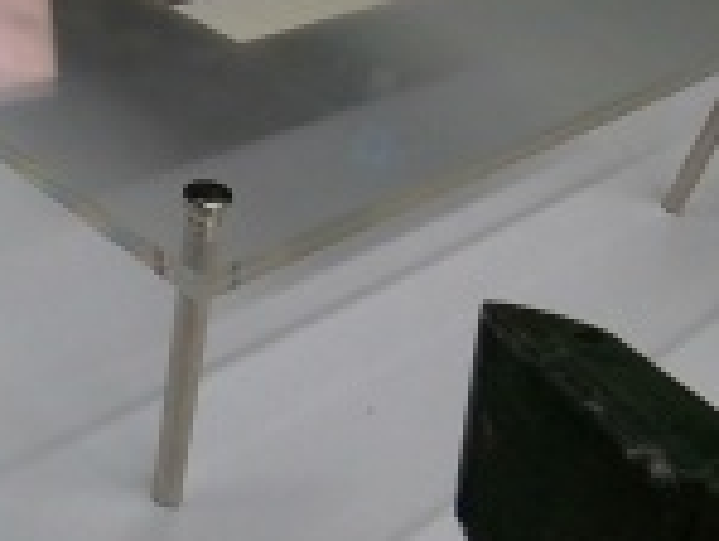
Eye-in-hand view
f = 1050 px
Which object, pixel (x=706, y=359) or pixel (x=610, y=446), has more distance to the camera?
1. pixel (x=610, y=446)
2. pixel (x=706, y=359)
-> 2
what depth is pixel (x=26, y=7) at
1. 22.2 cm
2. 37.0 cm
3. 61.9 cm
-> 1
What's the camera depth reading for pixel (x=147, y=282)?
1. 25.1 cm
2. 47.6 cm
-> 1
